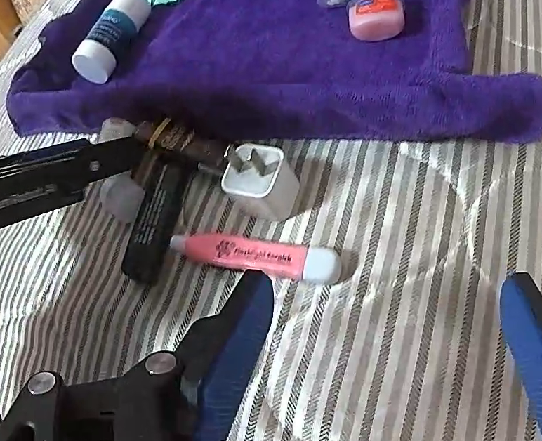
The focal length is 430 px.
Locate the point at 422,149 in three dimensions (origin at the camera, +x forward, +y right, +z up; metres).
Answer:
(0.204, 0.075, 0.035)

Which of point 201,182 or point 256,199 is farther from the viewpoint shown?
point 201,182

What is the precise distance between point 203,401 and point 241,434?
0.384 ft

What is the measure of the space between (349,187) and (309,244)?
0.035 meters

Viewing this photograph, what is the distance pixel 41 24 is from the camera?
17.74 inches

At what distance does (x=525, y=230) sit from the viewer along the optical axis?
169 mm

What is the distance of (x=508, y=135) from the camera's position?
0.179 metres

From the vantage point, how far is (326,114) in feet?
0.656

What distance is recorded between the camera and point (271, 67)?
0.259m

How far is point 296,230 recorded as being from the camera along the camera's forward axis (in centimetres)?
21.1

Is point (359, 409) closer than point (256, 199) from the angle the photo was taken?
Yes

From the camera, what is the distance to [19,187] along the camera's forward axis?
16.1 centimetres

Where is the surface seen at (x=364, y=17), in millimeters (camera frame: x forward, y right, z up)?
(228, 50, 118)

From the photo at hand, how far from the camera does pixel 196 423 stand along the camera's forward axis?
7.3 centimetres

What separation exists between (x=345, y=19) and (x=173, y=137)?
133mm

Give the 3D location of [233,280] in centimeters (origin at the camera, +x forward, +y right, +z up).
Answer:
(21.0, -1.9, -2.9)

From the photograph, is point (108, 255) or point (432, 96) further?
point (108, 255)

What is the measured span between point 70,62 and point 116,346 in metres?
0.247

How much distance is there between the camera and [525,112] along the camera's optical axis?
0.540ft

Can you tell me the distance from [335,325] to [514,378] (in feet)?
0.260

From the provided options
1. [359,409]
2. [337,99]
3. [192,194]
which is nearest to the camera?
[359,409]

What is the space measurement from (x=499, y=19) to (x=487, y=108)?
111mm

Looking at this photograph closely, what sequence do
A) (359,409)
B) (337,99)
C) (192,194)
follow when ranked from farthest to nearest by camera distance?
(192,194), (337,99), (359,409)
